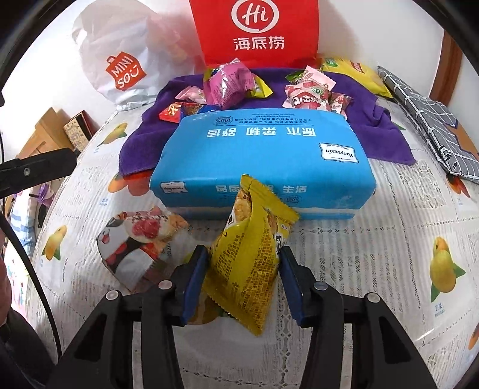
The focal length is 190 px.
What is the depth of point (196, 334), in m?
0.103
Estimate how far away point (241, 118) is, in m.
0.134
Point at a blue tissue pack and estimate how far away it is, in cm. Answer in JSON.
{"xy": [263, 156], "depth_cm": 11.2}
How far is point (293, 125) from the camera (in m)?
0.124
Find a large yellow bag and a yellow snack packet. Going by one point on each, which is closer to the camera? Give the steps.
Large yellow bag: at (359, 75), depth ≈ 26.5 cm
Yellow snack packet: at (248, 263), depth ≈ 9.2 cm
Depths: 9.2 < 26.5
Closer to the camera: yellow snack packet
